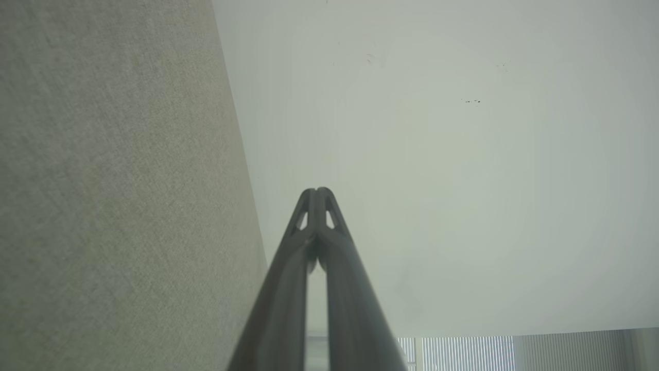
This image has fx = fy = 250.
quick q: the spot at (421, 47) farther from cam than the spot at (281, 209)?
No
quick q: the spot at (540, 259) farther from cam than the spot at (208, 123)?
Yes
quick q: the spot at (340, 68) farther from cam than the spot at (215, 205)?
Yes
Work out how far the spot at (470, 155) is from the camera's viewpoint.
The distance from the camera to the spot at (470, 155) comes out to 67.9 centimeters.
How distant is the spot at (215, 205) from the spot at (540, 259)?
The Euclidean distance from the spot at (540, 259) to the spot at (215, 205) measures 112.0 centimeters.
Please determine how far apart the spot at (340, 68) and the spot at (421, 47) are.
The distance separating the spot at (340, 68) and the spot at (421, 47) is roughly 17.9 centimeters.
